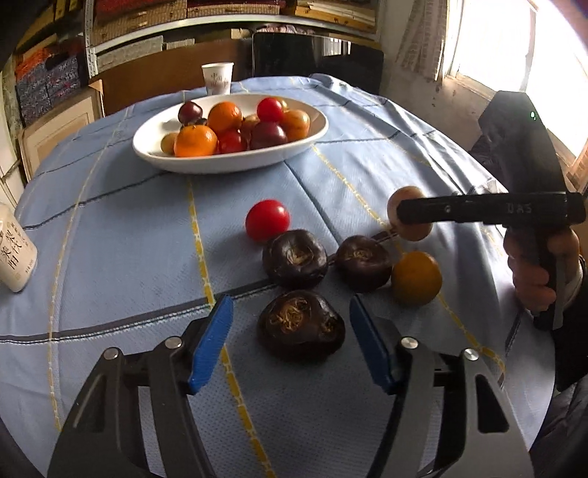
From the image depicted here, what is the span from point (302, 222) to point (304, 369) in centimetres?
11.6

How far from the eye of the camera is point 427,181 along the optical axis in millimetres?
262

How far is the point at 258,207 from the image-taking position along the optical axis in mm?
159

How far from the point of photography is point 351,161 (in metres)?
0.264

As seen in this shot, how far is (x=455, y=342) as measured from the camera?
0.121 m

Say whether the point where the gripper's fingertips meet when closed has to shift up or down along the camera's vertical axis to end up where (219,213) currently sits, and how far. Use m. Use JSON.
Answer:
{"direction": "up", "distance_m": 0.060}

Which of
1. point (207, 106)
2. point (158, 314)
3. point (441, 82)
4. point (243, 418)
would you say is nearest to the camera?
point (243, 418)

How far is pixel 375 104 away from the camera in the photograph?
467 mm

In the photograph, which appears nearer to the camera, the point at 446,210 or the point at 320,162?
the point at 446,210

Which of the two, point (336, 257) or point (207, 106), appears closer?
point (336, 257)

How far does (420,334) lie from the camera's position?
12.8 cm

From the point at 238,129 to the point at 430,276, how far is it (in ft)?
0.757

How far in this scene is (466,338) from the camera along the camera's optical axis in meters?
0.121

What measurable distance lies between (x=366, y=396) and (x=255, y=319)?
0.272 feet

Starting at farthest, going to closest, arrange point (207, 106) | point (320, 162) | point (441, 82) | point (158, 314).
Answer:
point (441, 82), point (207, 106), point (320, 162), point (158, 314)

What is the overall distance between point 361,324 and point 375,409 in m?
0.058

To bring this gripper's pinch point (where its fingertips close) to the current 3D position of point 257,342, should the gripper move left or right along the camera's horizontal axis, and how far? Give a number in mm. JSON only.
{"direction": "left", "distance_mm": 19}

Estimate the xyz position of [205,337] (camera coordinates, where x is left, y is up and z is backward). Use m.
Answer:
(0.033, -0.037, -0.078)

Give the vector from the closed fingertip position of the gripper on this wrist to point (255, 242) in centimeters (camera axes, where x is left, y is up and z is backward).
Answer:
(2.7, 3.5, -4.1)

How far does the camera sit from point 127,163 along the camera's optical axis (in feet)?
0.780

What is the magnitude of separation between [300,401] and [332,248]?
11.4 centimetres

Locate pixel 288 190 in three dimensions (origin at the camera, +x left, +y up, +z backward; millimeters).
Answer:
(2, 51, -215)

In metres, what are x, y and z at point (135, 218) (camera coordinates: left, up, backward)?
(0.147, 0.023, -0.177)

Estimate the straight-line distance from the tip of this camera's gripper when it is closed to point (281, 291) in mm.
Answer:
19

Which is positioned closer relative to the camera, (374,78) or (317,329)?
(317,329)

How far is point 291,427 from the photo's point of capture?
90 millimetres

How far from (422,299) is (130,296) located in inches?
8.03
